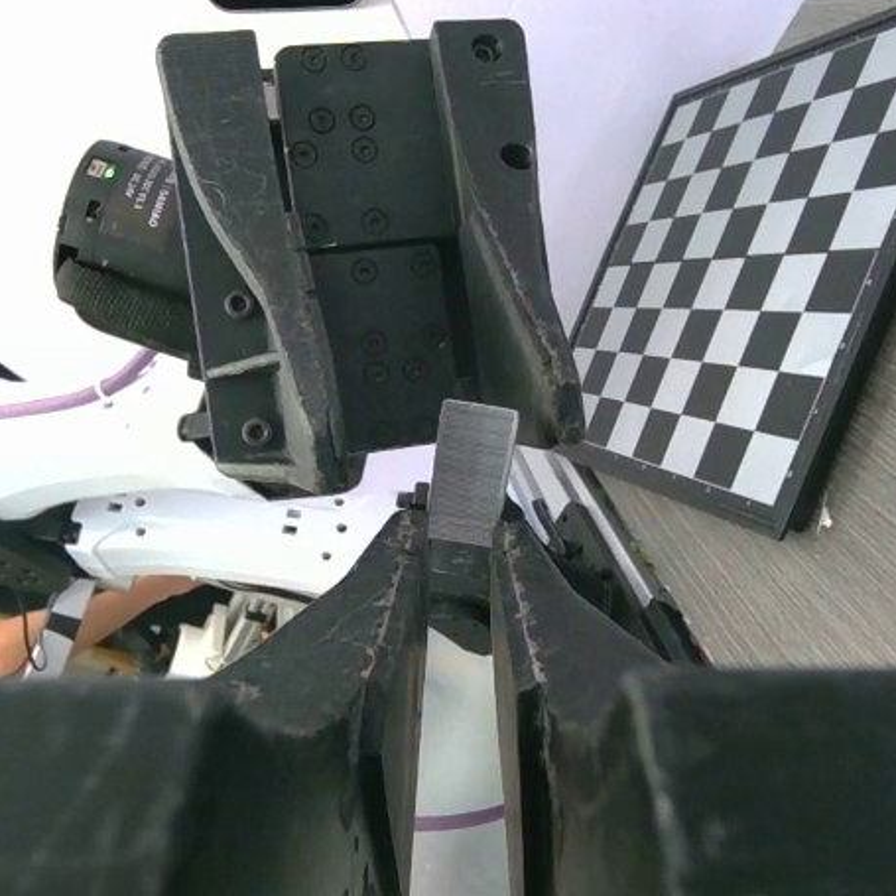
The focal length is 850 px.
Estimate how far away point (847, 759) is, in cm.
3.2
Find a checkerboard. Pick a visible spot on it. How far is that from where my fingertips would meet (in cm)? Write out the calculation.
Where the fingertips would meet: pixel (459, 538), depth ≈ 14.9 cm
Checkerboard: pixel (790, 186), depth ≈ 51.7 cm
Forward = object depth − fingertip depth = 51.7 − 14.9 = 36.8 cm
Right of the fingertips ≈ 19.5 cm
Down from the fingertips ≈ -17.0 cm
Distance = √(forward² + right² + down²) = √(36.8² + 19.5² + (-17.0)²) = 45.0 cm
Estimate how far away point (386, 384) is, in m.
0.208
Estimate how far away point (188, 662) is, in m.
1.339
